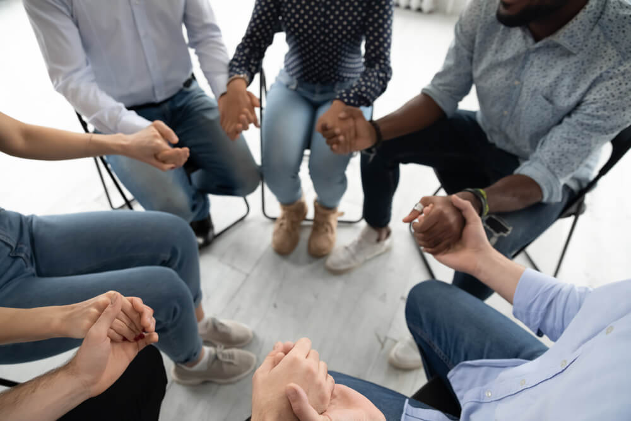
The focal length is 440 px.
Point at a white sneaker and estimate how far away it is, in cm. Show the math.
Location: (358, 251)
Opposite edges: (326, 267), (391, 233)
Size in the image = √((391 - 326)² + (267 - 233)²) = 73 px
Physical size ≈ 25.8 cm
Depth = focal length × physical size / size in the image = 440 × 25.8 / 73 = 155.5 cm
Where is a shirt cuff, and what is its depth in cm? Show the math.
Location: (530, 298)
Opposite edges: (528, 327), (535, 270)
Size in the image = √((535 - 528)² + (327 - 270)²) = 57 px
Physical size ≈ 11.7 cm
Depth = focal length × physical size / size in the image = 440 × 11.7 / 57 = 90.3 cm
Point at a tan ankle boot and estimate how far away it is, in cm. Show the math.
Location: (288, 226)
Opposite edges: (279, 254), (301, 197)
Size in the image = √((301 - 279)² + (254 - 197)²) = 61 px
Physical size ≈ 21.6 cm
Depth = focal length × physical size / size in the image = 440 × 21.6 / 61 = 155.8 cm
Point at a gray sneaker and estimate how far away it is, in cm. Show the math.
Location: (218, 367)
Opposite edges: (172, 377), (255, 359)
Size in the image = √((255 - 172)² + (377 - 359)²) = 85 px
Physical size ≈ 23.8 cm
Depth = focal length × physical size / size in the image = 440 × 23.8 / 85 = 123.2 cm
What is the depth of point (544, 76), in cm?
108.7
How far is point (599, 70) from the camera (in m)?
1.005
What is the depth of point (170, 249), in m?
1.071
